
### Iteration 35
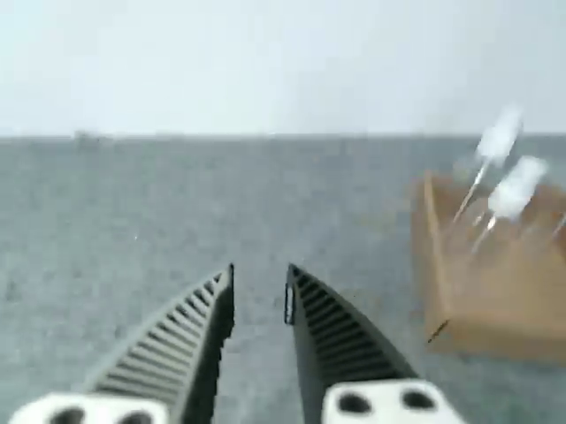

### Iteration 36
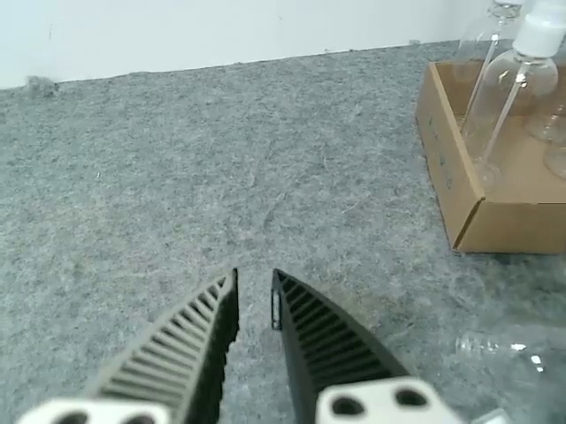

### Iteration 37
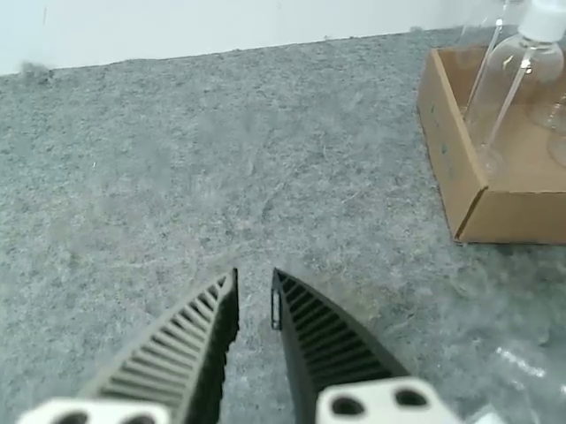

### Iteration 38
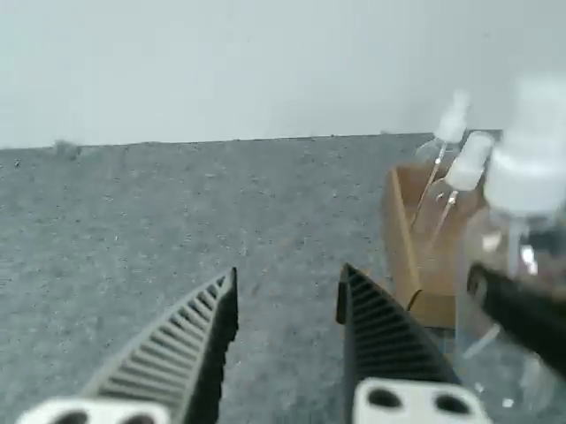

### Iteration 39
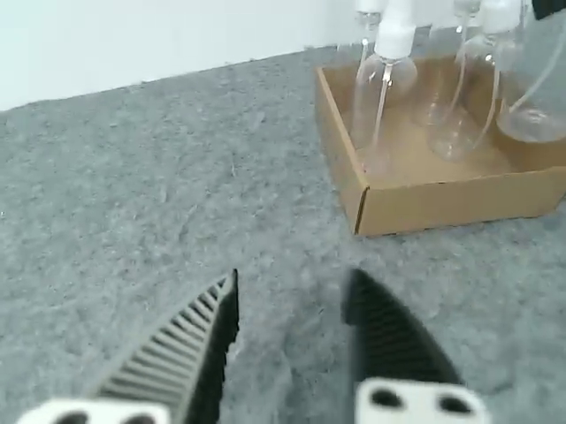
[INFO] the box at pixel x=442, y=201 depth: 271 mm
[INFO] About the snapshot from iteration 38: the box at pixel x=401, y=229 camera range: 333 mm
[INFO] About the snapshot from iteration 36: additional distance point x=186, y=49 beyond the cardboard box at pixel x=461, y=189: 195 mm
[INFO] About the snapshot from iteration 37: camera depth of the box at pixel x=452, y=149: 247 mm
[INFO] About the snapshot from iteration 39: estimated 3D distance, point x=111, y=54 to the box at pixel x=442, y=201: 374 mm
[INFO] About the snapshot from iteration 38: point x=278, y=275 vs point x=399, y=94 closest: Point x=278, y=275
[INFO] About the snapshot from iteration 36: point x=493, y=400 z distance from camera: 211 mm
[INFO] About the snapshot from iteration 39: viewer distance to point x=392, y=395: 78 mm
